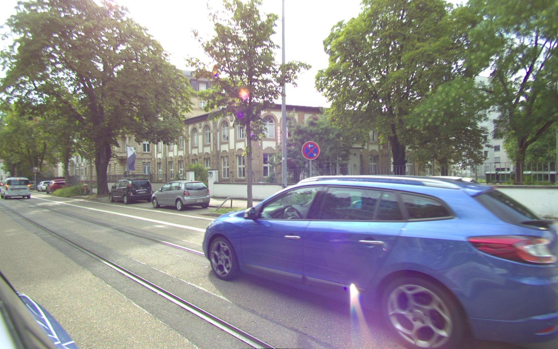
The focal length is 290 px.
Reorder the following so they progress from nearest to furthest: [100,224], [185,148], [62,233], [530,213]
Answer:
[530,213] < [62,233] < [100,224] < [185,148]

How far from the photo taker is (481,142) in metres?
17.0

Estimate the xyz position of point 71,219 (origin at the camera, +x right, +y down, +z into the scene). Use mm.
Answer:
(-7790, 1723, 11136)

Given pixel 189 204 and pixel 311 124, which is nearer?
pixel 189 204

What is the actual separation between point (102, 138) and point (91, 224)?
16.7 m

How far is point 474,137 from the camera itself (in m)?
17.0

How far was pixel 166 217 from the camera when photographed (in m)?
11.5

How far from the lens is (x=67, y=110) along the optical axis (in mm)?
23017

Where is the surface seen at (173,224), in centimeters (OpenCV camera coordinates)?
(-342, 166, 983)

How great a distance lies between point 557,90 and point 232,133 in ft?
75.0

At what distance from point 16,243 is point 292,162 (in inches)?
562

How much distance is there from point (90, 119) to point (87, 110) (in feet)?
2.76

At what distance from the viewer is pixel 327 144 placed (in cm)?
2066

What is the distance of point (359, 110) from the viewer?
68.9 feet

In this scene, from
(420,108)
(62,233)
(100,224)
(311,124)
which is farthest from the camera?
(311,124)

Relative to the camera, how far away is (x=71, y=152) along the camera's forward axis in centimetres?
3203

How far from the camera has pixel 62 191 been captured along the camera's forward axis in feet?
102

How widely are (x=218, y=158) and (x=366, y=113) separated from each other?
50.0 feet

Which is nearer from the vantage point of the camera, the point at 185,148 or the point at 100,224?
the point at 100,224

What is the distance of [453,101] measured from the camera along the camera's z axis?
597 inches

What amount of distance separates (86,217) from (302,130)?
14349mm

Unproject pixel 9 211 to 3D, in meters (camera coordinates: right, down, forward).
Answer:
(-13.75, 1.92, 15.05)

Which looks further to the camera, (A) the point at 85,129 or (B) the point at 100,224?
(A) the point at 85,129
